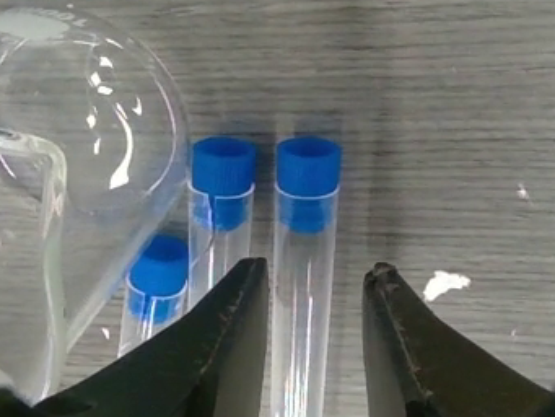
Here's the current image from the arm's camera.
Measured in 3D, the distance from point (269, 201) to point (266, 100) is 2.2 centimeters.
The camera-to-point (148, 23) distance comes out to 14.1 centimeters.
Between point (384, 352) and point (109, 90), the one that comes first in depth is point (384, 352).
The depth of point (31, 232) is 16.7 centimeters.
